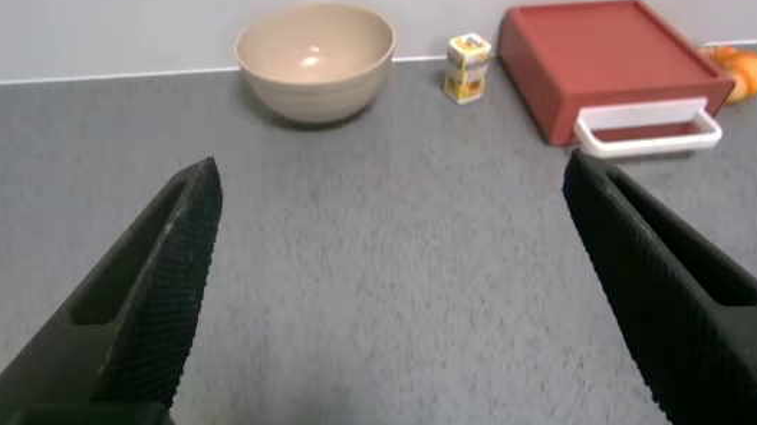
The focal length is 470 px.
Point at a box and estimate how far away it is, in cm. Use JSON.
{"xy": [592, 55], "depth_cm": 57.1}
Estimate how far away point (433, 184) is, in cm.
52.8
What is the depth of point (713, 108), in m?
0.535
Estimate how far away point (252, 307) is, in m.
0.428
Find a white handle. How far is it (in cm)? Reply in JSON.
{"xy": [683, 111], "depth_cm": 52.9}
